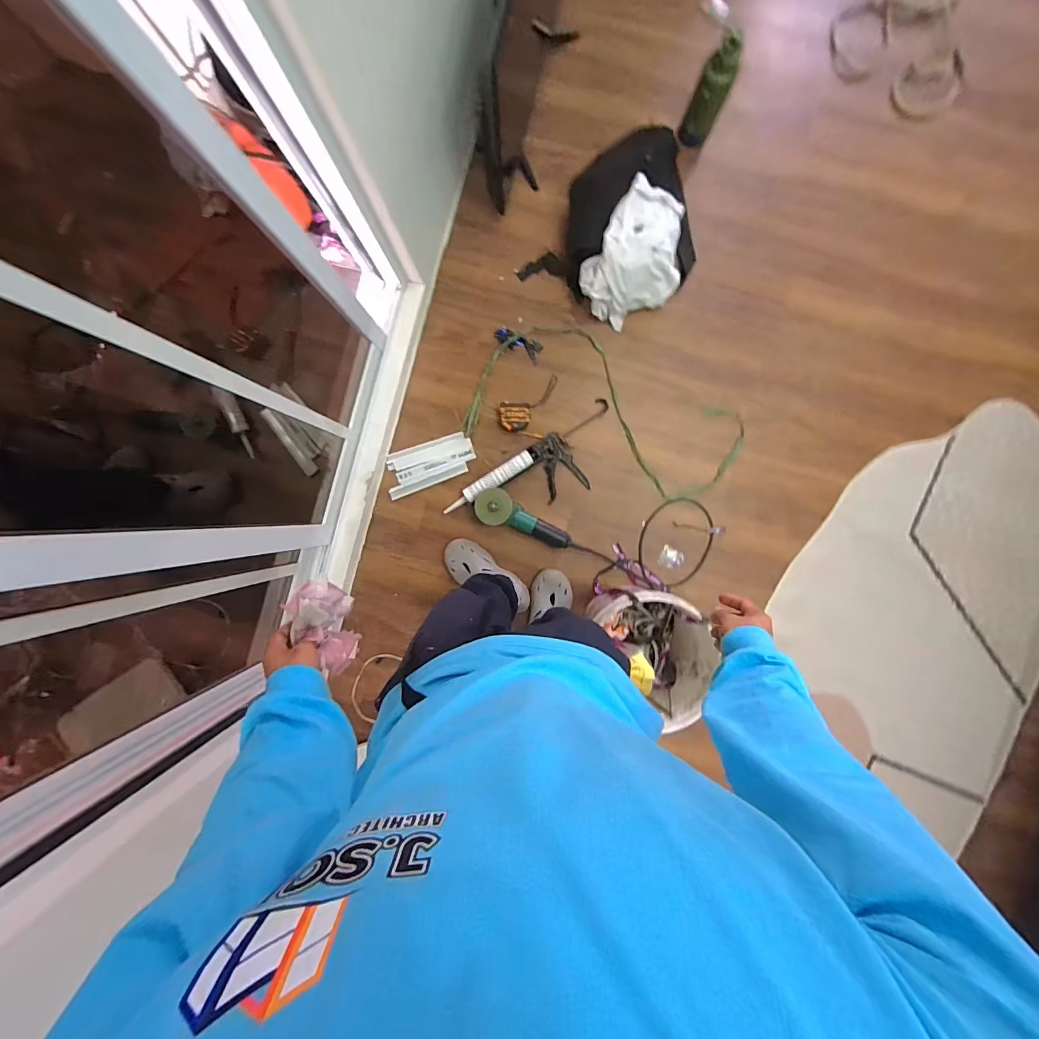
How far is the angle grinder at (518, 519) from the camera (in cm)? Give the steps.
Opposite edges: (483, 492), (566, 549)
Actual span ~ 27.7 cm
Span in pixels = sqrt((566 - 483)**2 + (549 - 492)**2) = 101 px
Focal length ~ 450 px
Distance = focal length * actual span / span in pixels = 450 * 27.7 / 101 = 123.4 cm
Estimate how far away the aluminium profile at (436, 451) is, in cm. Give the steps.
Opposite edges: (387, 458), (472, 444)
Actual span ~ 24.8 cm
Span in pixels = sqrt((472 - 387)**2 + (458 - 444)**2) = 86 px
Distance = focal length * actual span / span in pixels = 450 * 24.8 / 86 = 129.8 cm
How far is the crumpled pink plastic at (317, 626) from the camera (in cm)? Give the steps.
Opposite edges: (292, 594), (356, 655)
Actual span ~ 12.5 cm
Span in pixels = sqrt((356 - 292)**2 + (655 - 594)**2) = 88 px
Distance = focal length * actual span / span in pixels = 450 * 12.5 / 88 = 63.9 cm
